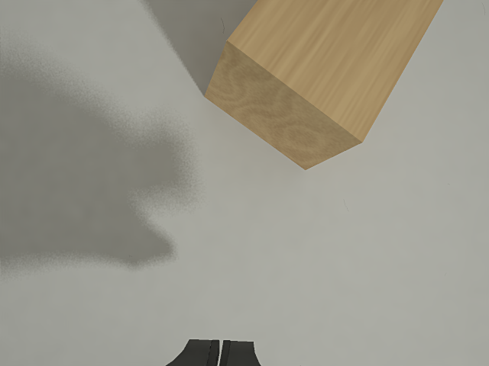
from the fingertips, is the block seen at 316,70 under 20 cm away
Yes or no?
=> Yes
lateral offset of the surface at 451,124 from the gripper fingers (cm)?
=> 10.9 cm right
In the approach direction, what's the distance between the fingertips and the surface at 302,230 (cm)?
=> Approx. 5.3 cm
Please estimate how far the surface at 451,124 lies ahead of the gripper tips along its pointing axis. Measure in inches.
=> Approx. 3.7 in
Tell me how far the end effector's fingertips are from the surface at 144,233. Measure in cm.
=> Approx. 5.4 cm
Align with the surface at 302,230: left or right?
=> Right
